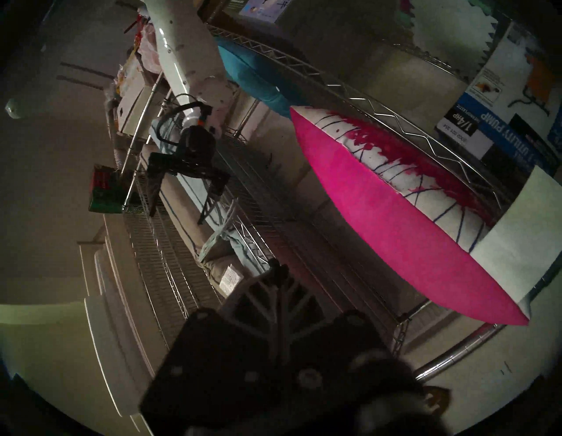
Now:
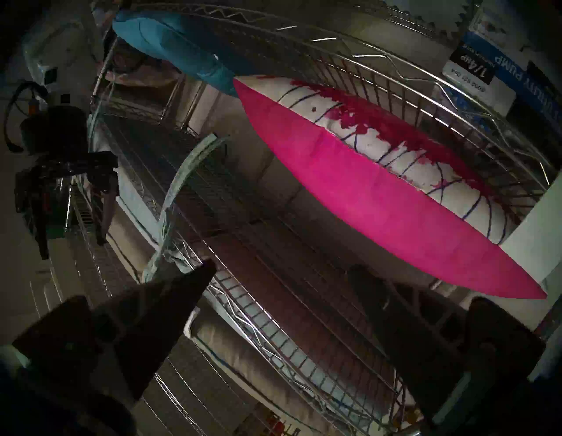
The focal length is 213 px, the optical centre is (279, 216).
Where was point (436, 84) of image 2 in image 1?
[425, 138]
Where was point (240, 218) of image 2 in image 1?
[279, 215]
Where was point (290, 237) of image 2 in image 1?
[317, 237]
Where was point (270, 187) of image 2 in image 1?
[304, 194]
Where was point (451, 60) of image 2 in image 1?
[445, 117]
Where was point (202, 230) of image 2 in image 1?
[251, 219]
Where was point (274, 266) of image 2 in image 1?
[302, 255]
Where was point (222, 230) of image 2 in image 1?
[265, 222]
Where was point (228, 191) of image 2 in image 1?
[270, 193]
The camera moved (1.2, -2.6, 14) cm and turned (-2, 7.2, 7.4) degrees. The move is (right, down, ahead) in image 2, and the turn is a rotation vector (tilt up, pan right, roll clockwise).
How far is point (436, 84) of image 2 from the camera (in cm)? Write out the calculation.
Match in image 1: (425, 138)
Lens distortion: too large to triangulate
Depth ≈ 17.4 cm
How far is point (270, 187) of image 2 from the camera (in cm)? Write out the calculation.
Match in image 1: (304, 194)
Lens distortion: small
With the camera's turn undone = (304, 194) rotated by (2, -7.2, -7.4) degrees = (274, 185)
Shift in x = 274 - 270 = 4 px, too small to triangulate
Depth ≈ 93.4 cm
